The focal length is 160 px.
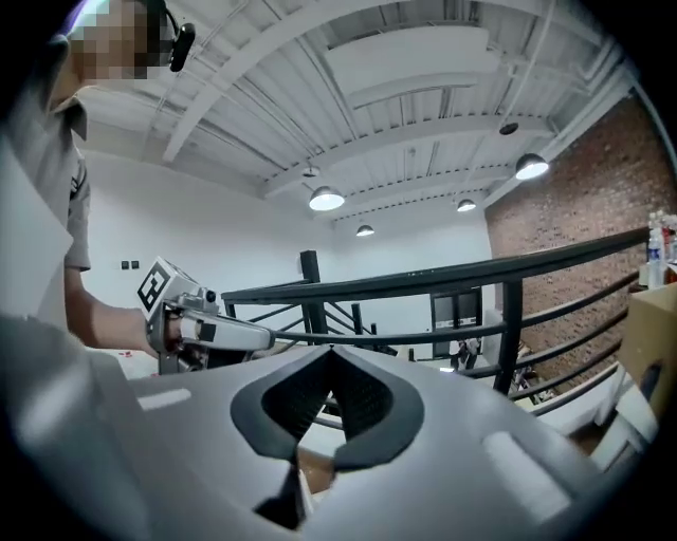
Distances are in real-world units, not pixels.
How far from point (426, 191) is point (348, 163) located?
131.09 inches

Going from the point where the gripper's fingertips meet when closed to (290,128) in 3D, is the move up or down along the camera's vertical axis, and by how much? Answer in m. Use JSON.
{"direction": "up", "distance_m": 1.972}

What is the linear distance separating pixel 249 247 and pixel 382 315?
487.4 cm

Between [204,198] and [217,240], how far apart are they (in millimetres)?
675

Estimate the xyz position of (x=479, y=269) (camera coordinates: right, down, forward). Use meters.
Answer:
(0.452, 0.007, 0.400)

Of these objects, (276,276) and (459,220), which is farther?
(459,220)

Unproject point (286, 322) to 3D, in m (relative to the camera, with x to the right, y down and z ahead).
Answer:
(-1.024, 1.151, 3.149)

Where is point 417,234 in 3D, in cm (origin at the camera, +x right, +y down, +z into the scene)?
(278.7, -114.7, 501.9)

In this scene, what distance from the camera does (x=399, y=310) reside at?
537.4 centimetres

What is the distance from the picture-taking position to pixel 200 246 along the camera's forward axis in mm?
1832

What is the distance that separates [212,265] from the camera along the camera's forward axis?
1986 millimetres

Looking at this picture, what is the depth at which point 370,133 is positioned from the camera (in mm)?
2010

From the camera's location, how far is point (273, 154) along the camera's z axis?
2.217 meters

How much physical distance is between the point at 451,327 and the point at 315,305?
564.4 cm

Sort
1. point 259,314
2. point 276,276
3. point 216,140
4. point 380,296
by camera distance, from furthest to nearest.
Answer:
1. point 276,276
2. point 259,314
3. point 216,140
4. point 380,296

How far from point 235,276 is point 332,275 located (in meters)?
3.624

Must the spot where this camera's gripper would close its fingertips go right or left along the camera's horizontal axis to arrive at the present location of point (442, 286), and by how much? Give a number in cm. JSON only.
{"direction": "right", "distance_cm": 35.2}

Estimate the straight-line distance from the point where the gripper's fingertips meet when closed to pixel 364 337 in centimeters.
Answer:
53.2

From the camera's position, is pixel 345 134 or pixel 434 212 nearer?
pixel 345 134

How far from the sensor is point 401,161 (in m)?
2.772

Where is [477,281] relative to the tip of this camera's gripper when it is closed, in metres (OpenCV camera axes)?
(0.460, -0.009, 0.303)

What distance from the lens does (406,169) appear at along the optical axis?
10.085 feet

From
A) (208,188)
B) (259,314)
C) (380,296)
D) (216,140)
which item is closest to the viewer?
(380,296)

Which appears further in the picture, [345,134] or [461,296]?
[461,296]

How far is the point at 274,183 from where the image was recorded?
110.51 inches

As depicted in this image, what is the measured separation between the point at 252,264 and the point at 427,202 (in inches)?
219.24

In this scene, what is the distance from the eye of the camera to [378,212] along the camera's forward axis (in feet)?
17.972
